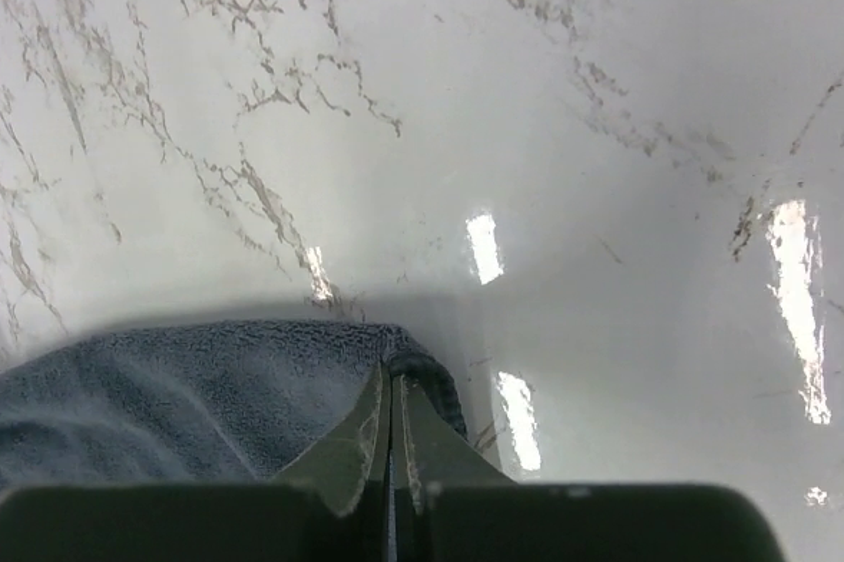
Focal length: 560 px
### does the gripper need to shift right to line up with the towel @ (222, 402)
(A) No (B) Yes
A

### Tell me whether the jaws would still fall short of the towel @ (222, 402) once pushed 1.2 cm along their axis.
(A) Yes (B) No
A

